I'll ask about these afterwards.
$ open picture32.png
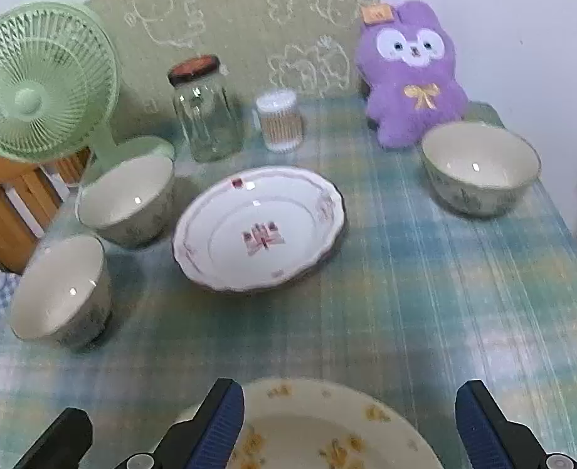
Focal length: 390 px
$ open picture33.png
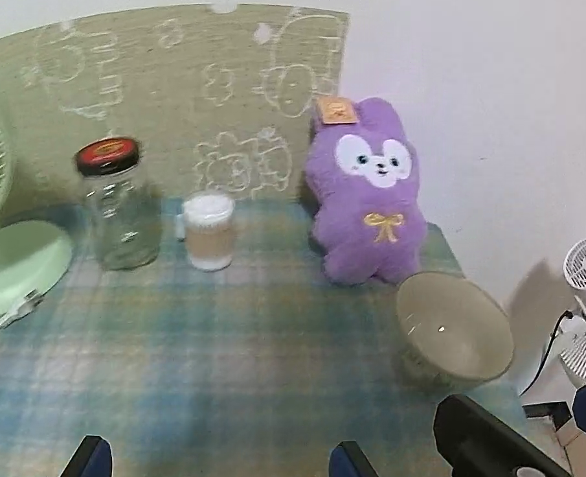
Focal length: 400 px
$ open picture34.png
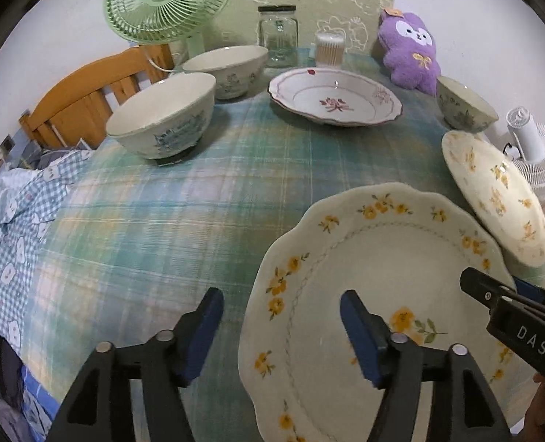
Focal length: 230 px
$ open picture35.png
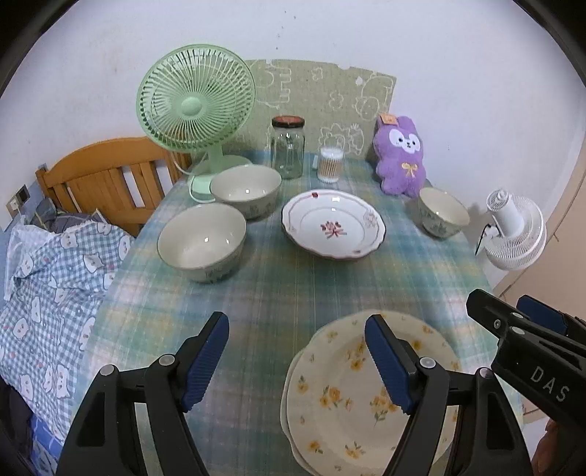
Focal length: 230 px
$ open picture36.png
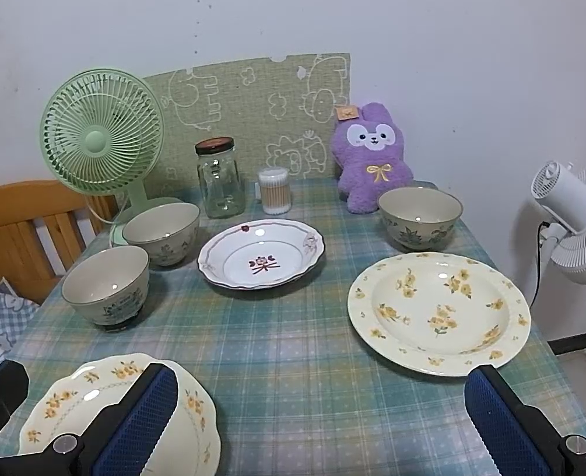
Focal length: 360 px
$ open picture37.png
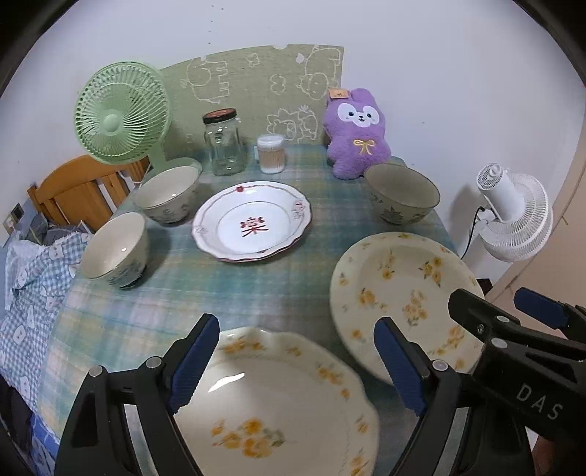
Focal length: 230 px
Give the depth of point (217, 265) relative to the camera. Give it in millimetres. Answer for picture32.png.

387mm

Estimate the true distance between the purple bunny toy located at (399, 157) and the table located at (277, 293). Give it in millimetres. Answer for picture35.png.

417mm

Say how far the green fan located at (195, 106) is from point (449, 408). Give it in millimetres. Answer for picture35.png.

540mm

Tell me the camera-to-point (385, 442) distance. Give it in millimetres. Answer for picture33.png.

299mm

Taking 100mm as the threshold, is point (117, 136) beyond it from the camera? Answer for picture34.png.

yes

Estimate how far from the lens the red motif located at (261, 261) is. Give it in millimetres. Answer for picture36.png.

520mm

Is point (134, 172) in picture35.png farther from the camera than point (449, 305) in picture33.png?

yes

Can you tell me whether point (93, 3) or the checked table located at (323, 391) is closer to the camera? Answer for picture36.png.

the checked table located at (323, 391)

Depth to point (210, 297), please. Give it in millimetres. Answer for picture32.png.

370mm

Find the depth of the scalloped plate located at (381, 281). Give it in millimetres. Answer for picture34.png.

143mm

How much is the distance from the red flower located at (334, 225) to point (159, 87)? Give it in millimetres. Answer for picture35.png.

401mm

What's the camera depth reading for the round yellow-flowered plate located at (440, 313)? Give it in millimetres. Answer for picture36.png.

386mm

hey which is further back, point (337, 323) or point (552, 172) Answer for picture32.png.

point (552, 172)

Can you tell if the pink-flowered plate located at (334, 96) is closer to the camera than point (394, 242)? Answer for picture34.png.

no

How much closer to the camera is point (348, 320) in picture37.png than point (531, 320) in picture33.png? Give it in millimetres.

578mm

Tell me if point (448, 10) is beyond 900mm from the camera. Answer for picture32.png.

no

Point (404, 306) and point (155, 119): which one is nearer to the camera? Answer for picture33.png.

point (404, 306)

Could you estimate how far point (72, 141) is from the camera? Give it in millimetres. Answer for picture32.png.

432mm

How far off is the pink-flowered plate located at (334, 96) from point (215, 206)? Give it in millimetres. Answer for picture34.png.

238mm

